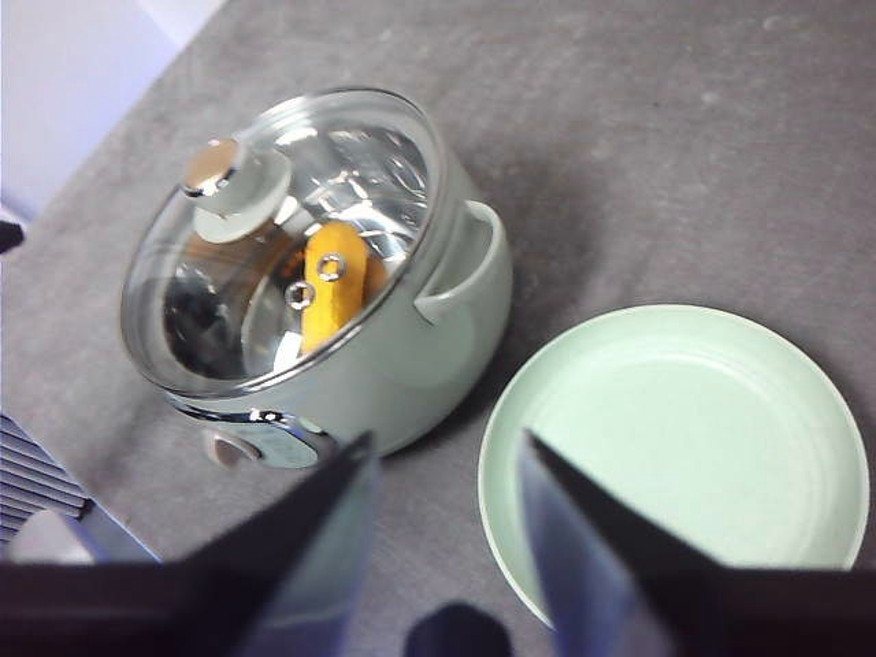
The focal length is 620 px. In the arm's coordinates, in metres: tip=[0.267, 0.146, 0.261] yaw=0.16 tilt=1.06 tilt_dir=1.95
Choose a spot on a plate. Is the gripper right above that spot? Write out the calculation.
Plate: at (678, 453)
Spot straight below the gripper: (617, 651)
Offset right in the image ~ 0.051 m
Offset up in the image ~ 0.097 m
Image right, in the arm's axes = (cos(yaw), sin(yaw)) = (cos(0.16), sin(0.16)) = (0.987, 0.159)
Image up, in the arm's axes = (-sin(yaw), cos(yaw)) = (-0.159, 0.987)
Move = offset right * image right + offset up * image up = 0.051 * (0.987, 0.159) + 0.097 * (-0.159, 0.987) = (0.035, 0.104) m
New position = tip + move = (0.267, 0.146) + (0.035, 0.104) = (0.302, 0.250) m
Length of the move = sqrt(0.035**2 + 0.104**2) = 0.110 m
Lined up (within 0.02 m)? 0.110 >= 0.02, so no
